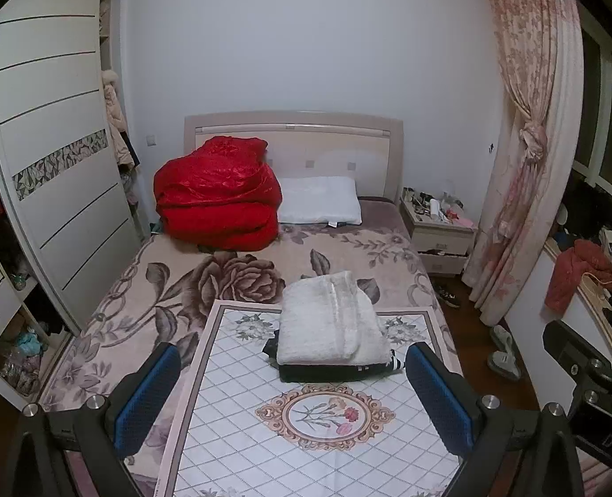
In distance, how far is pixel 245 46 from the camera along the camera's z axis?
1.275 m

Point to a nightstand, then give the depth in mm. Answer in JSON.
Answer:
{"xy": [439, 234], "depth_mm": 1579}

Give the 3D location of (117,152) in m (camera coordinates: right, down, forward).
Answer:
(-1.259, -0.676, 1.435)

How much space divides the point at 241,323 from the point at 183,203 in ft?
1.939

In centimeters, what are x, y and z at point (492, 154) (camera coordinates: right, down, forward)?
(134.2, -68.6, 152.9)

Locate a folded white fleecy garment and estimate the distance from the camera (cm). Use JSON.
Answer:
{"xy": [330, 318], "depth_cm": 73.3}

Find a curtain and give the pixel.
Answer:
(525, 163)

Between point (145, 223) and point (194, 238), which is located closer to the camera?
point (194, 238)

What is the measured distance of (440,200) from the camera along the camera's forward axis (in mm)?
1709

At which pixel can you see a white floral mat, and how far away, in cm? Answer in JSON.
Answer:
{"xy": [290, 460], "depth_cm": 51.9}

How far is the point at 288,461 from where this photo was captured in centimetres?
51.4

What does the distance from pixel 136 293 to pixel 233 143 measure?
0.893 m

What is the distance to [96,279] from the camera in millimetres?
1351

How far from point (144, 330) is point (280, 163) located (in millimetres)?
1218

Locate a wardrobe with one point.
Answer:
[51,177]

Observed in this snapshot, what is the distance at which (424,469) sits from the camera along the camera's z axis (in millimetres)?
469

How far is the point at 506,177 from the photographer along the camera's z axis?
4.020 ft

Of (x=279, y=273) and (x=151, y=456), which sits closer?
(x=151, y=456)

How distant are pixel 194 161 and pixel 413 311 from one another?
118.4 cm

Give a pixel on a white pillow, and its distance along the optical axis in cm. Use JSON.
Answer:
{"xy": [319, 201], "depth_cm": 149.5}

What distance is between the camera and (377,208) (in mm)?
1624

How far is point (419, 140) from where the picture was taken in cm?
154.9

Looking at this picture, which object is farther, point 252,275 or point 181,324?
point 252,275
